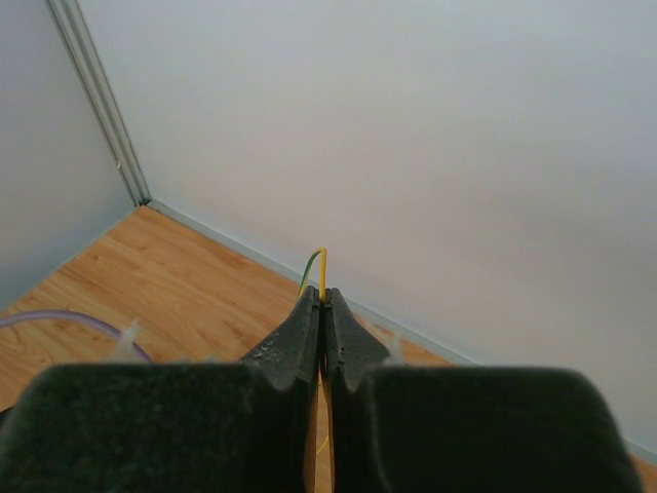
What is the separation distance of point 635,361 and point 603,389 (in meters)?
0.080

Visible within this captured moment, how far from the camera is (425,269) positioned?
22.73 inches

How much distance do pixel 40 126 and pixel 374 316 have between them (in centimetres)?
64.3

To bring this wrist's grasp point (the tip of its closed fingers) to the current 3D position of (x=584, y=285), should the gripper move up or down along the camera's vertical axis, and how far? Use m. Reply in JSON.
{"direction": "down", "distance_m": 0.028}

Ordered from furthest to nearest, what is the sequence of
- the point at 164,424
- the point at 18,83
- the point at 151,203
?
the point at 151,203
the point at 18,83
the point at 164,424

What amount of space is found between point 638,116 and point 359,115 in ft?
0.865

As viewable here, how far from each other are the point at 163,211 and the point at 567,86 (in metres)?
0.773

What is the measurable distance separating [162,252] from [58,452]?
31.65 inches

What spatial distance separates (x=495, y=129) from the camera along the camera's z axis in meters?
0.395

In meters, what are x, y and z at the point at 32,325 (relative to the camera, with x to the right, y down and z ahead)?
(-0.492, 0.136, 0.663)

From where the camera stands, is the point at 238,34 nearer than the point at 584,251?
No

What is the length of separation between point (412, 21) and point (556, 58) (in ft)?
0.429

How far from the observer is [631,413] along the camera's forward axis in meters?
0.543

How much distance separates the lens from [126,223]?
2.706ft

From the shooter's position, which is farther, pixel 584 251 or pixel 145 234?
pixel 145 234

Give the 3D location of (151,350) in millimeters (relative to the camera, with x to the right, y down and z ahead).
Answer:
(-280, 172, 639)

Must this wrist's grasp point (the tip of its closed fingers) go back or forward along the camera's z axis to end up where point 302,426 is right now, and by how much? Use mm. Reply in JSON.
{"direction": "back", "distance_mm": 98}

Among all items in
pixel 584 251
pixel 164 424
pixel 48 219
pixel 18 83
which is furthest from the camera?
pixel 48 219

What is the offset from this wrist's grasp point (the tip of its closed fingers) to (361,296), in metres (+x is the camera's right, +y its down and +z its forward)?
(0.070, 0.073, 0.556)

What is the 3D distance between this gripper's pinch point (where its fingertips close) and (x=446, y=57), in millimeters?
323

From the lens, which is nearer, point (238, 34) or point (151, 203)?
point (238, 34)

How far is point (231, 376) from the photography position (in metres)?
0.034

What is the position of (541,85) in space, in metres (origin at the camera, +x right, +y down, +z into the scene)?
(0.190, -0.139, 0.349)

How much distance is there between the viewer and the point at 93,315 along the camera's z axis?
2.224 ft

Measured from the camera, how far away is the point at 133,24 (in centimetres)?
57.2

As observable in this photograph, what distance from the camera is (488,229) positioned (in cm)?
47.5

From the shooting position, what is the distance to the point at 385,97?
43.4cm
